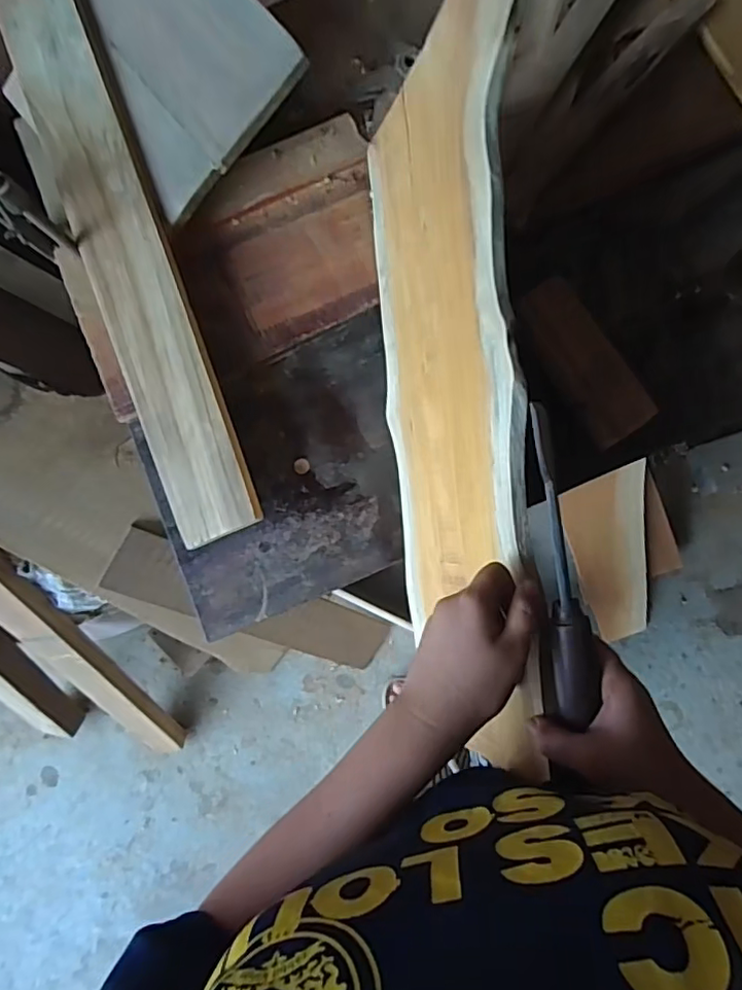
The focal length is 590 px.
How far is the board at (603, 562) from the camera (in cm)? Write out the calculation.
Edges: (606, 474), (608, 643)
True size ~ 36.6 cm
Size in the image = sqrt((608 - 606)**2 + (643 - 474)**2) = 169 px
Depth = focal length * true size / size in the image = 590 * 36.6 / 169 = 127.8 cm
